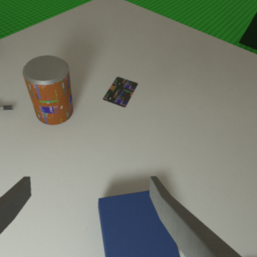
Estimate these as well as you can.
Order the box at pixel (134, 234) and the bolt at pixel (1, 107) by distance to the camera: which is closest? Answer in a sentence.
The box is closer.
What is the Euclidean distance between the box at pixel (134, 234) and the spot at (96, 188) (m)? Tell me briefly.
approx 0.094 m
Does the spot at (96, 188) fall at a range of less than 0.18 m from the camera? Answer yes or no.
no
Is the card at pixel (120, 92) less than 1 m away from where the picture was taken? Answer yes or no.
yes
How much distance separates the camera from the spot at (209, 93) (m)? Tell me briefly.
Estimated at 0.505 m.
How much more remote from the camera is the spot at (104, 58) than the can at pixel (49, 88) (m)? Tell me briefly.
0.223 m more distance.
